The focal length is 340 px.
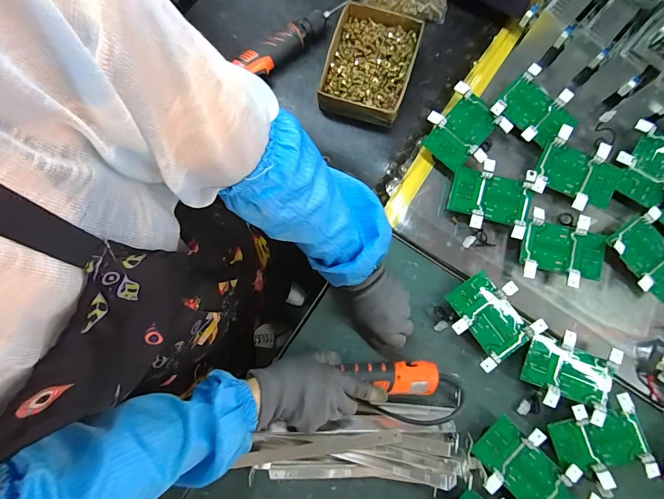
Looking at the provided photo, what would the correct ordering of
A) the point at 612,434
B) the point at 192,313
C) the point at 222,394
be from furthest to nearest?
the point at 612,434, the point at 192,313, the point at 222,394

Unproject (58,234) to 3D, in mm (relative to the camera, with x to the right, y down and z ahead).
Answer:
(-143, -8, 177)

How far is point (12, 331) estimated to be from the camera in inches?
6.49

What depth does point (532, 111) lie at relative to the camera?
0.536 metres

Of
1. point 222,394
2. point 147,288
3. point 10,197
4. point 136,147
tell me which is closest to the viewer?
point 10,197

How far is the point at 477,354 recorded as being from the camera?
1.666ft

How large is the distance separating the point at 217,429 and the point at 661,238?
0.654 m

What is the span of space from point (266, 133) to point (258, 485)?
49.8 centimetres

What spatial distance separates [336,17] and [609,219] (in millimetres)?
557

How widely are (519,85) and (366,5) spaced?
28.0cm

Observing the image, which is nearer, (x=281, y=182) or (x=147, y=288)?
(x=147, y=288)

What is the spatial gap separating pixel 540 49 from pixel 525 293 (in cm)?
40.1

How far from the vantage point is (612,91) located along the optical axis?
1.781ft

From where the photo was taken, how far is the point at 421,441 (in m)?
0.470

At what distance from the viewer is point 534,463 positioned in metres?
0.461

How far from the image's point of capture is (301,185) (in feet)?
0.966

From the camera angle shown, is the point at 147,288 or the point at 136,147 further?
the point at 147,288

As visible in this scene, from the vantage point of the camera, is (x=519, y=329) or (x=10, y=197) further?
(x=519, y=329)

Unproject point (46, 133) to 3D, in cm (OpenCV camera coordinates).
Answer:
(-13.7, -5.6, 16.2)

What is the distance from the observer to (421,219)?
0.545 meters

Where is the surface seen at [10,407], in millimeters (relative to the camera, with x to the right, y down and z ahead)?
(-174, 85, 183)

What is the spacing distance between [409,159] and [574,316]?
1.151 ft

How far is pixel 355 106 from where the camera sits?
1.746ft
